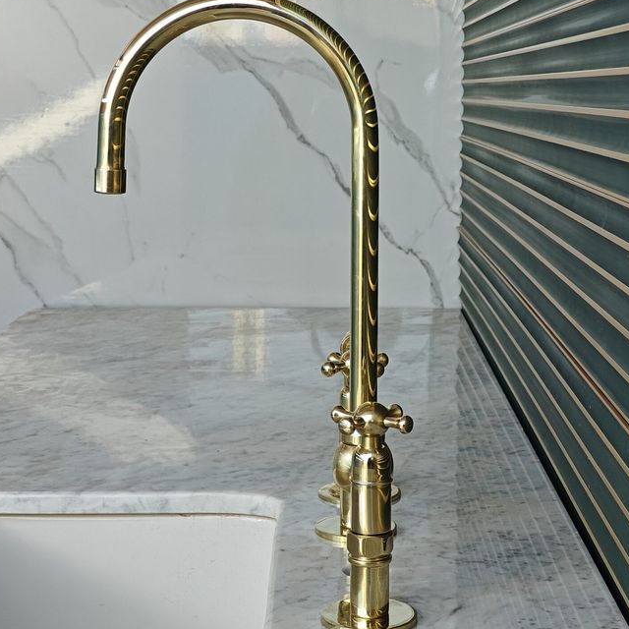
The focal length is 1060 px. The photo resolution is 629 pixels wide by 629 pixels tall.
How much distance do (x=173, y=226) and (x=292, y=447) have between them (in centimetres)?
91

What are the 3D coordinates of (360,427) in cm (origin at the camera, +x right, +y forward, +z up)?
(3, 72, -8)

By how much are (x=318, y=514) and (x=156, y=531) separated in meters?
0.17

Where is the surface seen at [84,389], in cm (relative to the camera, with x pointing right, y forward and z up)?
(-31, 142, -10)

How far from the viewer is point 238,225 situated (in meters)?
1.99

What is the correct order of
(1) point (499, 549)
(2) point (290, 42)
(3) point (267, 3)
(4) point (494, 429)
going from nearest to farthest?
(3) point (267, 3) → (1) point (499, 549) → (4) point (494, 429) → (2) point (290, 42)

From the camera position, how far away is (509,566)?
0.85 meters

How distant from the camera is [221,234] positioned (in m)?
1.99

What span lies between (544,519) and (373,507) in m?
0.28

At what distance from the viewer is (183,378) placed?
148 cm

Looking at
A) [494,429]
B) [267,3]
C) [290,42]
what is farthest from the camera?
[290,42]

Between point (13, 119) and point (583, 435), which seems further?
point (13, 119)

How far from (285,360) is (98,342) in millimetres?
333

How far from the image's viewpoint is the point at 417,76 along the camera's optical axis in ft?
6.36

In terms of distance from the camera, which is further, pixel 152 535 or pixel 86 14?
pixel 86 14

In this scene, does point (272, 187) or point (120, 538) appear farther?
point (272, 187)

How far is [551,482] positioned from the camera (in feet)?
3.44

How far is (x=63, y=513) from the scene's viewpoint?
1.03m

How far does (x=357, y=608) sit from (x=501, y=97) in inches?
34.7

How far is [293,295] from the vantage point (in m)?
2.01

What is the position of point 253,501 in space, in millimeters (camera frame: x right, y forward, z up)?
(-59, 1018, -180)

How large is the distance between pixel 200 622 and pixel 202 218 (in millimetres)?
1079

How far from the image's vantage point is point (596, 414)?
860mm
